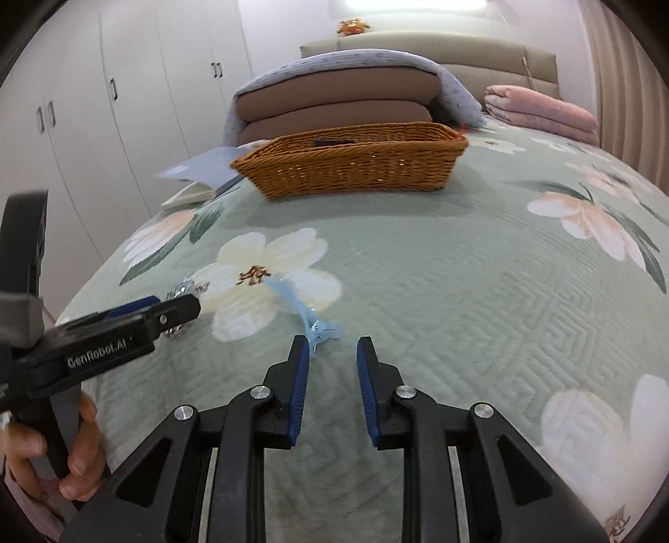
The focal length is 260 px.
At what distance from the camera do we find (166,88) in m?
0.89

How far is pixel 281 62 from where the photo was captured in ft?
4.86

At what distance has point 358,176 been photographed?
278 mm

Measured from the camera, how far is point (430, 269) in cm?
17.1

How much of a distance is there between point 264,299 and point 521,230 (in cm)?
23.0

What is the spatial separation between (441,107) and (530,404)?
2.762 ft

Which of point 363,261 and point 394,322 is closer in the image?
point 394,322

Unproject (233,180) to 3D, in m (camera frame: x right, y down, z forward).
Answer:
(-0.192, -0.189, 0.444)

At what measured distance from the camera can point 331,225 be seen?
24.1 centimetres

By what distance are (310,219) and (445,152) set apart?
16.0 cm

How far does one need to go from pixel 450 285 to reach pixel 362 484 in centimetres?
12.7

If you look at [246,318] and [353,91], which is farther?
[353,91]

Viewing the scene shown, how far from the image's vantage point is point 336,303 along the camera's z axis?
0.536 ft

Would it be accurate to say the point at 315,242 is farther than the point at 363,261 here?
Yes

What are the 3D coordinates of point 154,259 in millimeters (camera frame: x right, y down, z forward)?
(-230, -24, 272)

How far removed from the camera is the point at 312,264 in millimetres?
200

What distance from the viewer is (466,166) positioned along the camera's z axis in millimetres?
337

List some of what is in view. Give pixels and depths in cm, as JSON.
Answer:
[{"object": "light blue hair clip", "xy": [310, 313], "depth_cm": 15.6}, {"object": "wicker basket", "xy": [356, 167], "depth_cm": 26.5}]
